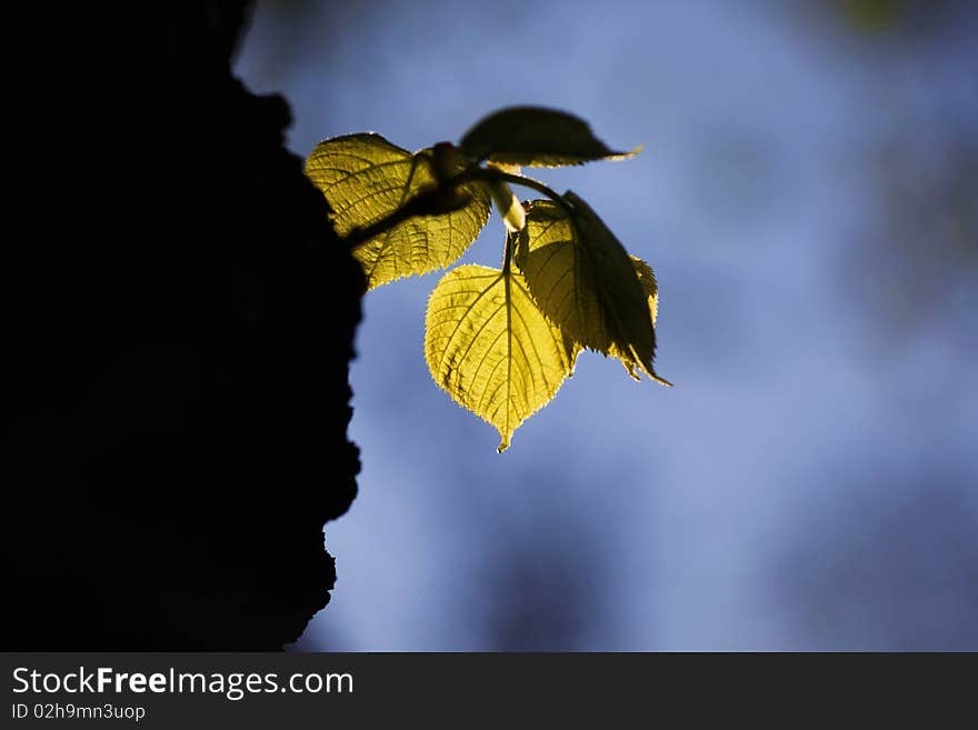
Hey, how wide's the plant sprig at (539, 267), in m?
0.067m

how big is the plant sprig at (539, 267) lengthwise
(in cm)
10.0cm

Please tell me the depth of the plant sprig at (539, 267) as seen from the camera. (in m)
0.287m

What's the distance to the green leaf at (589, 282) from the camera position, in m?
0.276m

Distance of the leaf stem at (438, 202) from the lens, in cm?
25.6cm

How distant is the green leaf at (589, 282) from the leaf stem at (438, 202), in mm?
43mm

